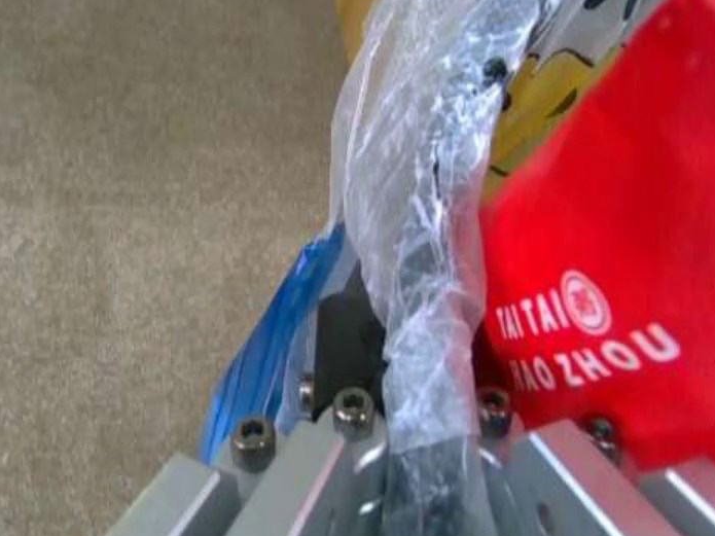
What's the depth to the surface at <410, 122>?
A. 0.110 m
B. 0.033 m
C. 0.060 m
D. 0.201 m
A
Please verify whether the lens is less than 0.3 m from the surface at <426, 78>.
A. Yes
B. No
A
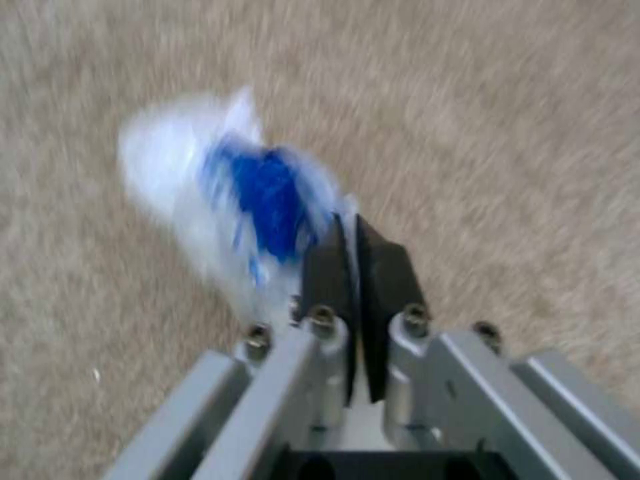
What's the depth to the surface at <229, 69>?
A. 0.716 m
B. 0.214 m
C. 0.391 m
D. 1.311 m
B
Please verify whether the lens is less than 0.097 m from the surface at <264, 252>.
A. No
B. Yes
A
